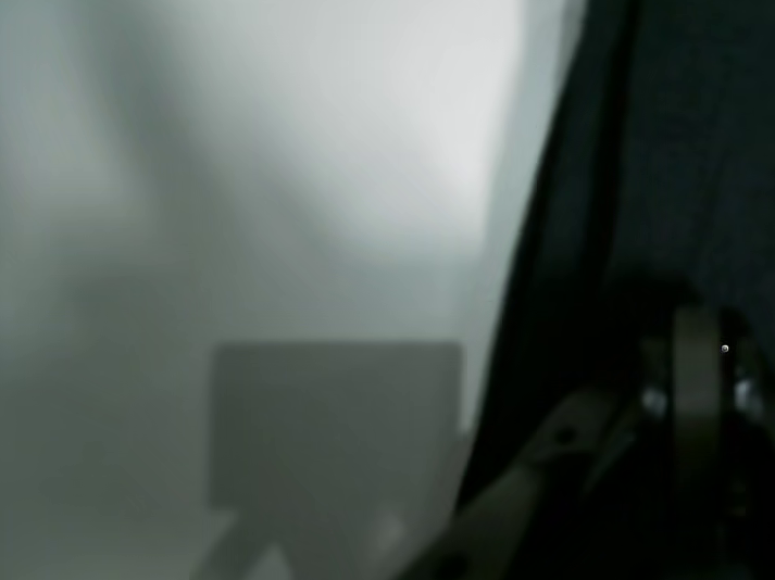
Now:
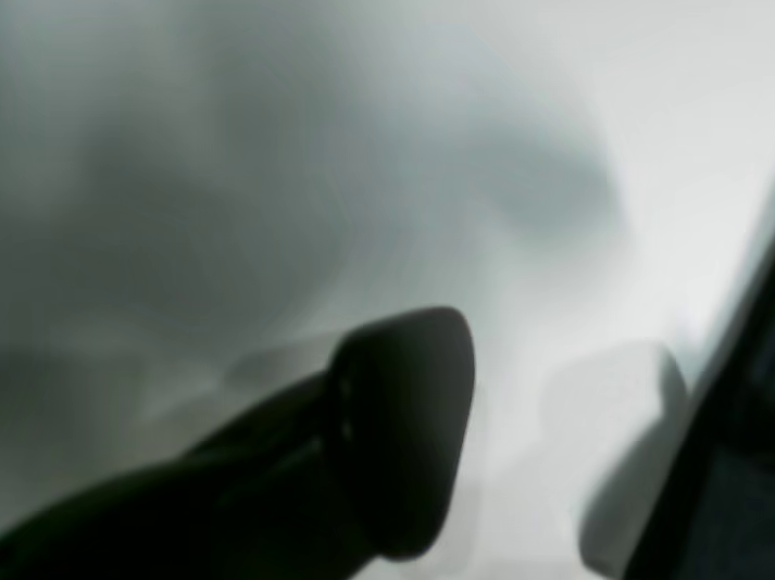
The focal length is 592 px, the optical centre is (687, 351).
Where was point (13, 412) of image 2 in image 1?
out of view
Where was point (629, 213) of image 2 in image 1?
[341, 199]
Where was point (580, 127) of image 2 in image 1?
[235, 84]
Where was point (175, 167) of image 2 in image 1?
out of view
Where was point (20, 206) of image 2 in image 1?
out of view
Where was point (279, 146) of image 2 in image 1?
out of view
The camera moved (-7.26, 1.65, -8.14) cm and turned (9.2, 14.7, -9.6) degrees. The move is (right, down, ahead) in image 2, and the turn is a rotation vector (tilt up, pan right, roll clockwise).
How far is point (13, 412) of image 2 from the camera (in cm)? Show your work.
Same point in image 1: out of view, so can't triangulate
Depth ≈ 13.5 cm
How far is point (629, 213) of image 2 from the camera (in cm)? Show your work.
Same point in image 1: (341, 199)
Lens distortion: small
With the camera's turn undone = (341, 199) rotated by (-9.2, -14.7, 9.6) degrees = (147, 199)
Shift in x = 147 - 629 = -482 px
Pixels from centre = 147 - 687 = -540 px
Depth = (focal length × move right - pixels from centre × move ahead) / shift = (592 × (-7.26) - (-540) × (-8.14)) / (-482) = (-4297.92 - 4395.6) / (-482) = -8693.52 / (-482) = 18.0 cm
